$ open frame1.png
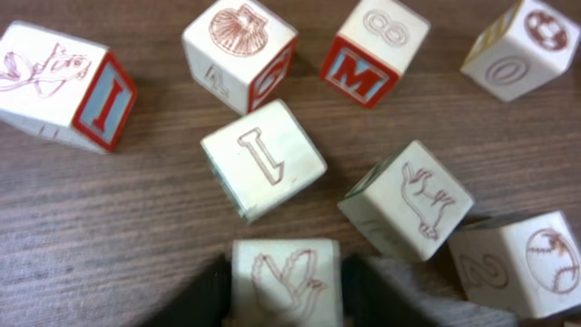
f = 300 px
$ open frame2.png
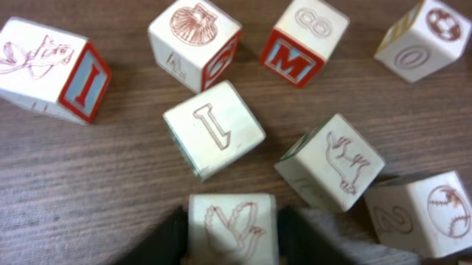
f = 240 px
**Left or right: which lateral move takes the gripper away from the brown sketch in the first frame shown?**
left

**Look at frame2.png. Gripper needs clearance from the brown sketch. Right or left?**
left

